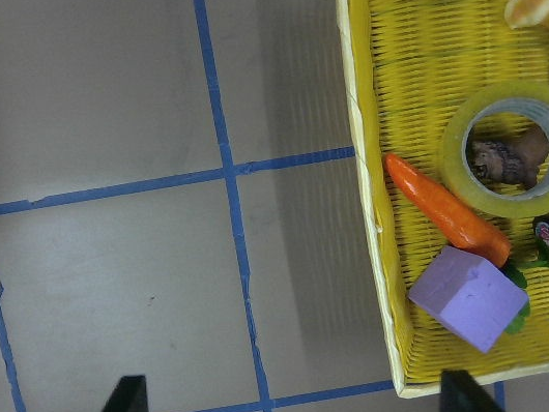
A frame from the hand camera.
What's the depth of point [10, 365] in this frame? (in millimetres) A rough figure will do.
458 mm.

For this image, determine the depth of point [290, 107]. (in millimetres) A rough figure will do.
439 mm.

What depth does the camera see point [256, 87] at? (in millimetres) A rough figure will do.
434 mm.

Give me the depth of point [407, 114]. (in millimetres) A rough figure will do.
440 mm.

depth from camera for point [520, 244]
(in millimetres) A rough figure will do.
464 mm.

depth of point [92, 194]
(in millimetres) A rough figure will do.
439 mm.

